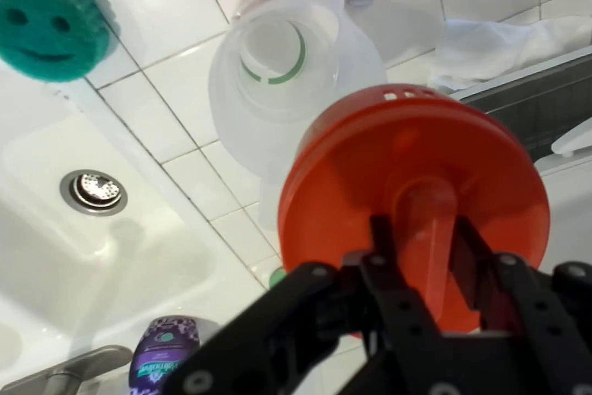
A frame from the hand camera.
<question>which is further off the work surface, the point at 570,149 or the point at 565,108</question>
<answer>point at 570,149</answer>
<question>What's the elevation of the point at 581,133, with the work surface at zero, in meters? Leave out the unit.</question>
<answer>0.19</answer>
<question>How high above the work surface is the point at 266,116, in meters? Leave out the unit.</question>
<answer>0.13</answer>
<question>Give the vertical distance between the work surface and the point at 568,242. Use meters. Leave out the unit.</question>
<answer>0.20</answer>
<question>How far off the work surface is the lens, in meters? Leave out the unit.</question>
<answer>0.47</answer>
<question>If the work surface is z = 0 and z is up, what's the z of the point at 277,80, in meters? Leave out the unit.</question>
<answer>0.05</answer>
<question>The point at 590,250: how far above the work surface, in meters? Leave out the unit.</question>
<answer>0.20</answer>
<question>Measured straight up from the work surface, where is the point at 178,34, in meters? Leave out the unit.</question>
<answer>0.00</answer>
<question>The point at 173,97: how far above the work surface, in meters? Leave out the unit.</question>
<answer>0.00</answer>
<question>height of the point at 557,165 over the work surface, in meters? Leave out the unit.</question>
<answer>0.20</answer>
